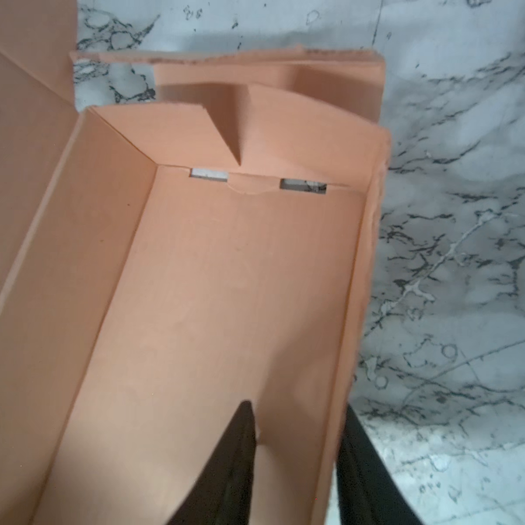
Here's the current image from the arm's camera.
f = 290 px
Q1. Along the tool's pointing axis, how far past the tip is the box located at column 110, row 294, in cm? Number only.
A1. 4.4

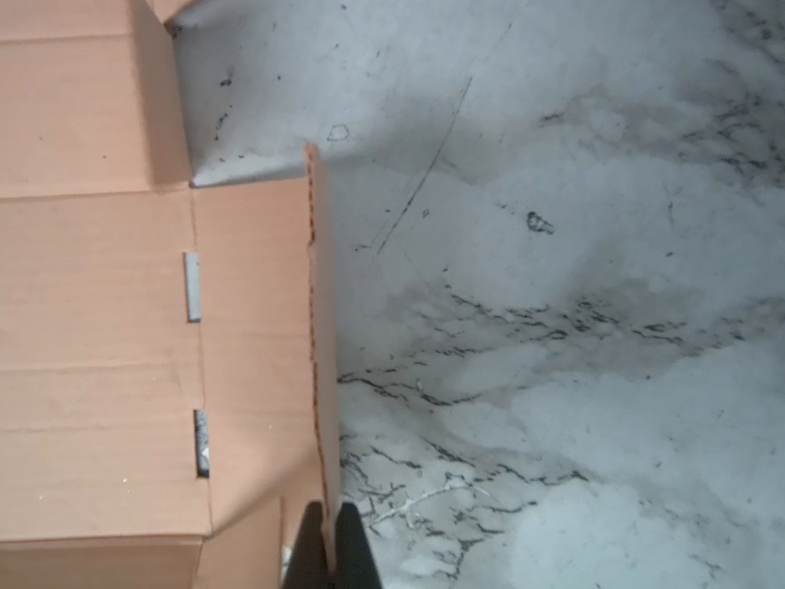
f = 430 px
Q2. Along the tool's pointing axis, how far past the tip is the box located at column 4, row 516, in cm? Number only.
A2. 2.5

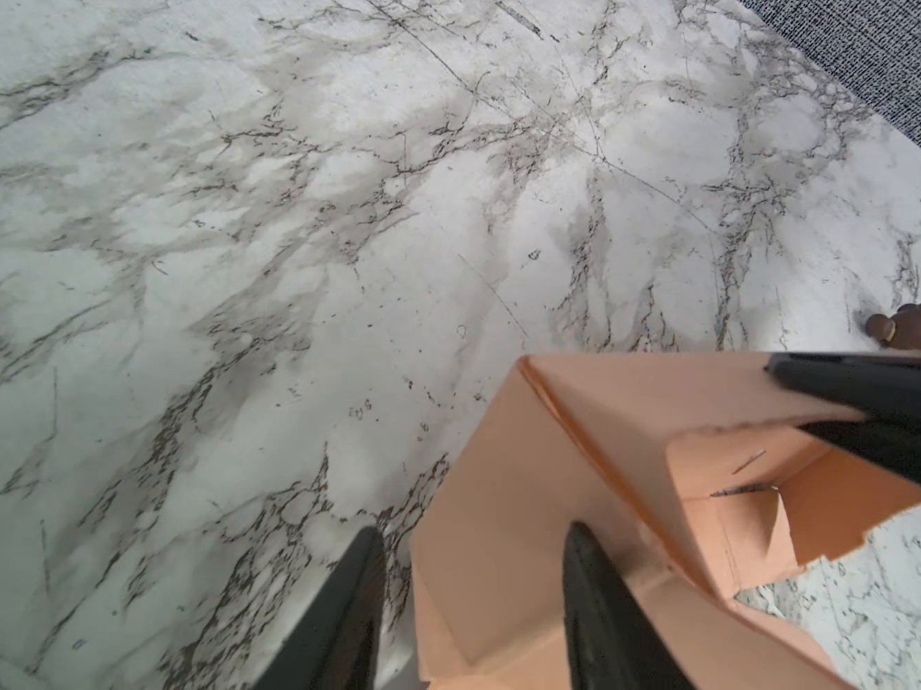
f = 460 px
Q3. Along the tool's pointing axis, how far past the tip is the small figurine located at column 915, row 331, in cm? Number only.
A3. 18.6

